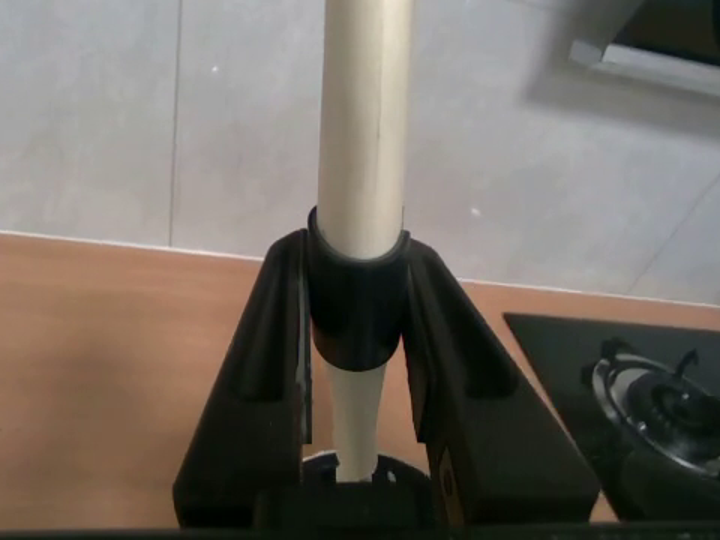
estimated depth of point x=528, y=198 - 0.685 m.
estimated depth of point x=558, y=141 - 0.619 m.
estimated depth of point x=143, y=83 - 0.512 m.
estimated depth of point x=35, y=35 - 0.461 m.
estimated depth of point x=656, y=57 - 0.451 m.
